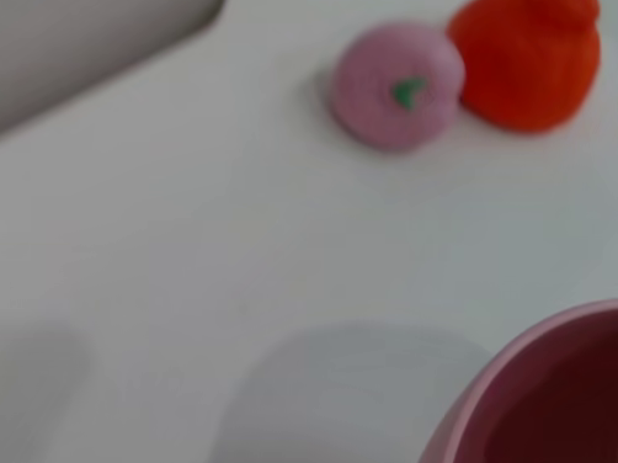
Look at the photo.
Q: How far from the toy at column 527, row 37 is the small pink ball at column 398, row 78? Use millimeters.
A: About 78 millimetres, straight-line.
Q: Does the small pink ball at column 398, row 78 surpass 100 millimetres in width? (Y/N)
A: N
